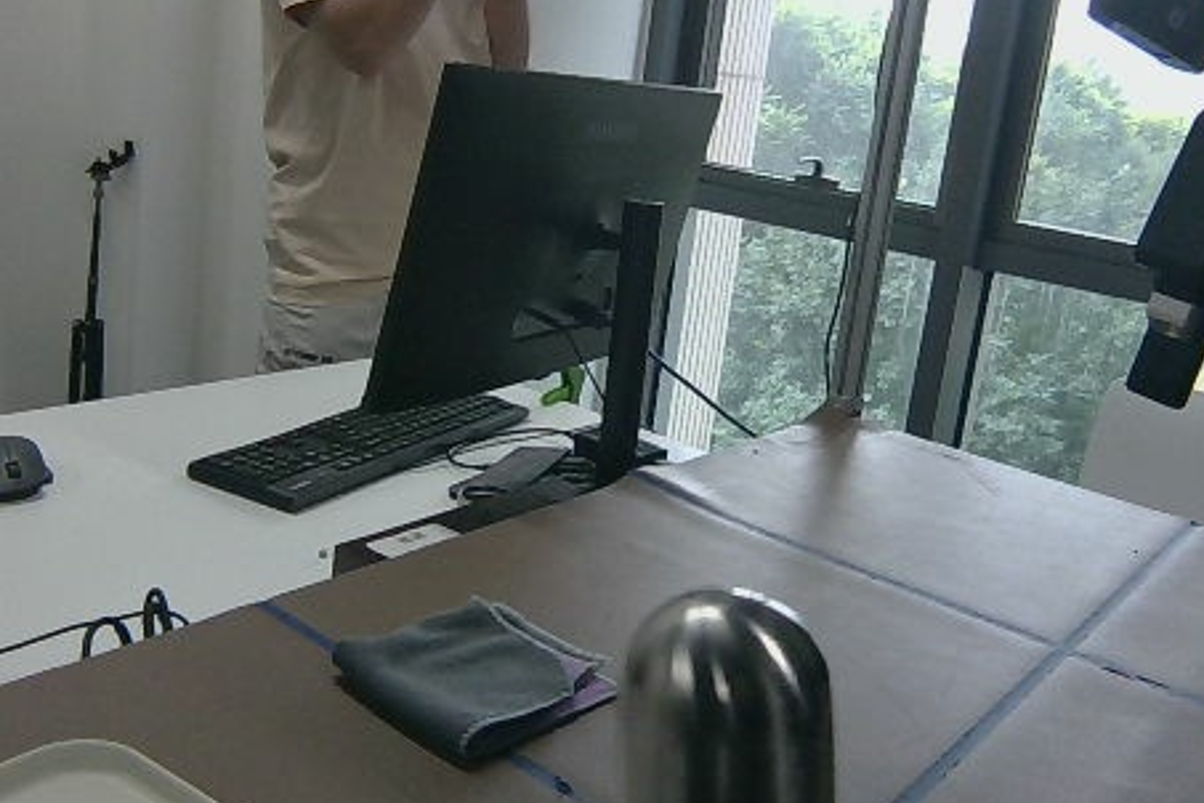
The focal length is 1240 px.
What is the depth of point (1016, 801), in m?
0.690
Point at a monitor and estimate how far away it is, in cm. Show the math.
Position in the image: (522, 227)
Opposite edges: (509, 383), (583, 78)
Size in the image = sqrt((583 - 509)^2 + (383 - 78)^2) = 314 px
Actual size: about 31.3 cm
Distance from the camera = focal length * actual size / size in the image = 1240 * 31.3 / 314 = 123.6 cm
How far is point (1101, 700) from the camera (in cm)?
82.2
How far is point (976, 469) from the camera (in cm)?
130.0
